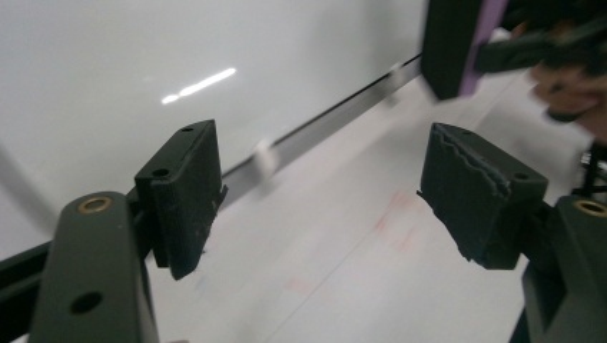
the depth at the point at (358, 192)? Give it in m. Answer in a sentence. Seen from the camera, the point at (358, 192) lies at a depth of 0.243 m.
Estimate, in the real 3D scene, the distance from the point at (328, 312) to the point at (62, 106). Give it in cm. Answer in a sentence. The direct distance between the point at (328, 312) and the point at (62, 106) works out to 17.4 cm.
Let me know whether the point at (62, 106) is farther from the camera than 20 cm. no
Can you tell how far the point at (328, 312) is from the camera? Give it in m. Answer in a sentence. The point at (328, 312) has a depth from the camera of 0.186 m.
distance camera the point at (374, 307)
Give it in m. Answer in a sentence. The range from the camera to the point at (374, 307) is 0.193 m.
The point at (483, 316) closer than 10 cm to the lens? no
